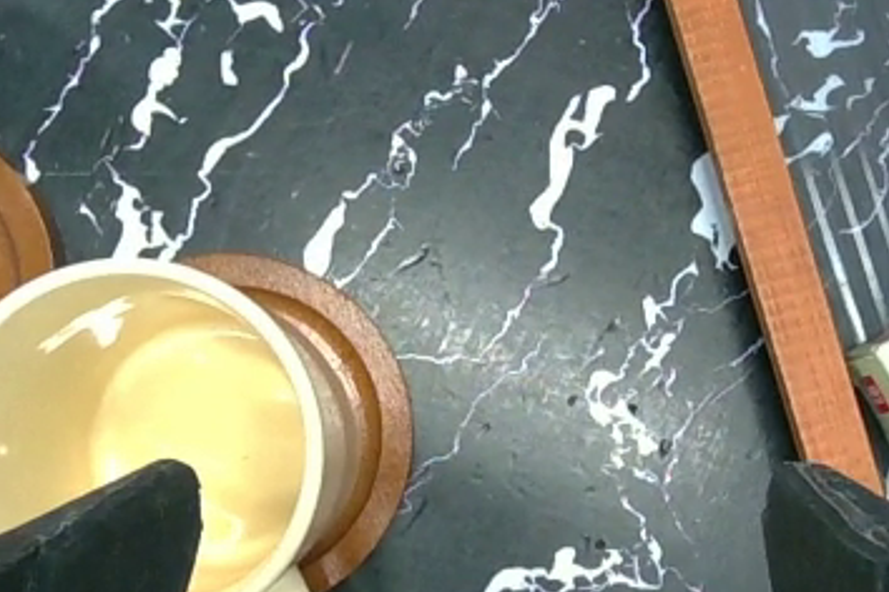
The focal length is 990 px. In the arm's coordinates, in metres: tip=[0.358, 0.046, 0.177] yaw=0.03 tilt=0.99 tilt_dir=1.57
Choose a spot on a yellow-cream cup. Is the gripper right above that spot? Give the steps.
Yellow-cream cup: at (131, 422)
Spot straight below the gripper: (467, 476)
Error right in the picture ≈ -0.099 m
Error up in the picture ≈ 0.016 m
Picture right, in the arm's axes = (cos(yaw), sin(yaw)) = (cos(0.03), sin(0.03)) = (1.000, 0.030)
Picture up, in the arm's axes = (-sin(yaw), cos(yaw)) = (-0.030, 1.000)
Move = error right · picture right + error up · picture up = -0.099 · (1.000, 0.030) + 0.016 · (-0.030, 1.000) = (-0.099, 0.013) m
New position = tip + move = (0.358, 0.046) + (-0.099, 0.013) = (0.259, 0.059) m
Length of the move = √((-0.099)² + 0.013²) = 0.100 m
Lined up (within 0.02 m)? 0.100 ≥ 0.02, so no
